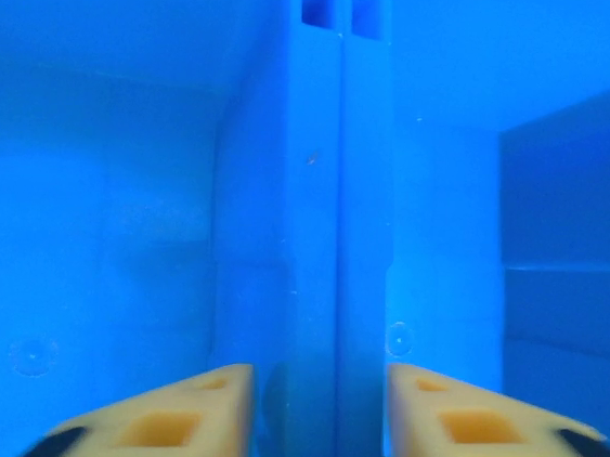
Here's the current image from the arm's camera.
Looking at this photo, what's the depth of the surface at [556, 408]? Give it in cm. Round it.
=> 20 cm.
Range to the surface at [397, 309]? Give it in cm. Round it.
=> 21 cm.
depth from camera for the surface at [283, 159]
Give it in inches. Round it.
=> 3 in.
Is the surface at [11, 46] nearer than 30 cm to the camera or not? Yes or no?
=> Yes.
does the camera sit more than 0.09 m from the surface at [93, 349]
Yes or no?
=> Yes.
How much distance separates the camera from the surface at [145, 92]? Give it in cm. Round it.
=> 17 cm.
